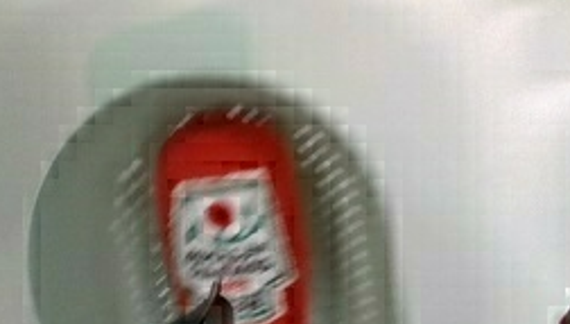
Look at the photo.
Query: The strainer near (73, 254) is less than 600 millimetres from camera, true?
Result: yes
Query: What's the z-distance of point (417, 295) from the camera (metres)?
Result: 0.343 metres
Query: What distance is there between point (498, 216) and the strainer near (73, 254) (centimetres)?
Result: 21.0 centimetres
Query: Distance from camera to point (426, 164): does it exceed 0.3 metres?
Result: yes
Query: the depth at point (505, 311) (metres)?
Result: 0.348 metres
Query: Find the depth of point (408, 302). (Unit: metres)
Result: 0.342 metres
